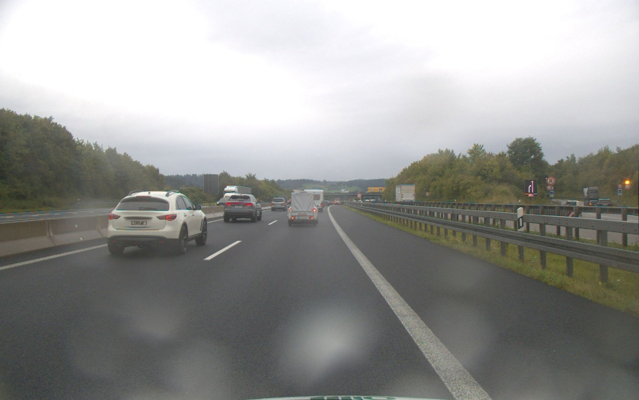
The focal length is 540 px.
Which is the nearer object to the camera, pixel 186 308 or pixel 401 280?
pixel 186 308

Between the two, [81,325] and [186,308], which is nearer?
[81,325]

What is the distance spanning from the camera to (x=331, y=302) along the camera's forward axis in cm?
797

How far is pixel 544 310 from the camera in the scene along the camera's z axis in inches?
298

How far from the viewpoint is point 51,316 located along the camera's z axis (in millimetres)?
6887

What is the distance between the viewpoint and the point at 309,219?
97.3ft

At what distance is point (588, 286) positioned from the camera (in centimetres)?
949

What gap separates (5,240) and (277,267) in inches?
275

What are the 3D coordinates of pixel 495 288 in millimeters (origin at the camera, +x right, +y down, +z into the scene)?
(2951, 1515, 9315)

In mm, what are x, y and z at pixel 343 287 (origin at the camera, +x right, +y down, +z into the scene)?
(334, 1482, 9273)

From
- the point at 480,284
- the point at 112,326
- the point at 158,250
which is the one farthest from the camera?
the point at 158,250

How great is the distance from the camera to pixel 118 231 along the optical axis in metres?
13.1

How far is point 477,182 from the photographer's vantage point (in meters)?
78.5

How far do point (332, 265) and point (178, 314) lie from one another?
578cm

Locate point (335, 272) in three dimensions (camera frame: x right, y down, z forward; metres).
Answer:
(0.23, 1.50, 11.19)

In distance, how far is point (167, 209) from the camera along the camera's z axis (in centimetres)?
1363

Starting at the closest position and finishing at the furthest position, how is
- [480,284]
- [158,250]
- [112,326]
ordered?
1. [112,326]
2. [480,284]
3. [158,250]

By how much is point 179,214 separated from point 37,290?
540 cm

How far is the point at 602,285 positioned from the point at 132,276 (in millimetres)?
8631

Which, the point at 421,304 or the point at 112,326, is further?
the point at 421,304

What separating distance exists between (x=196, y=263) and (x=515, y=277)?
701 cm

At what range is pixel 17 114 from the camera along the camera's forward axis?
74.8m

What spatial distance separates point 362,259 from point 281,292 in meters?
5.25
